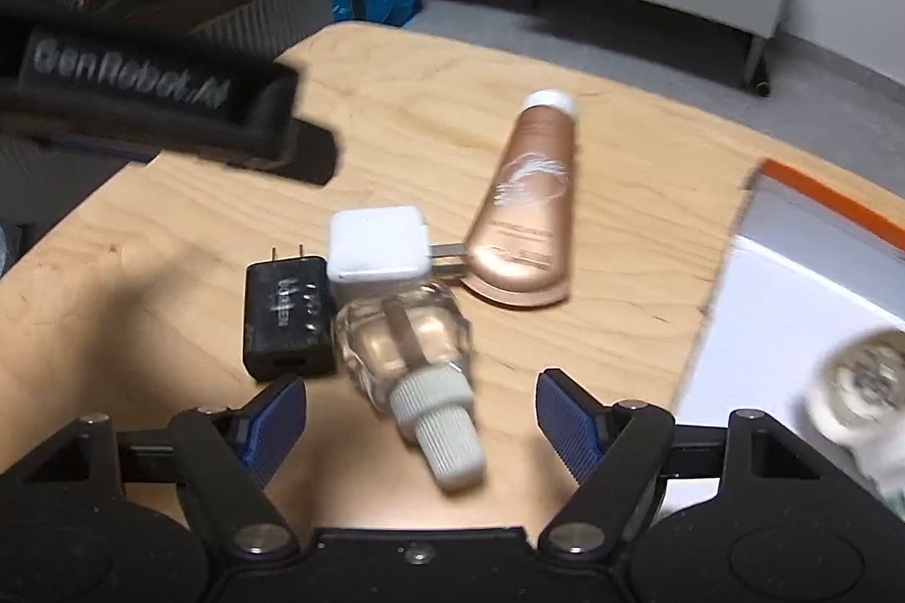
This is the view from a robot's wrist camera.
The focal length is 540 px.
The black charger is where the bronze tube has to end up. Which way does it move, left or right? Left.
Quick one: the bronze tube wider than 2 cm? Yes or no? Yes.
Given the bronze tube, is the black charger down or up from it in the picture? Down.
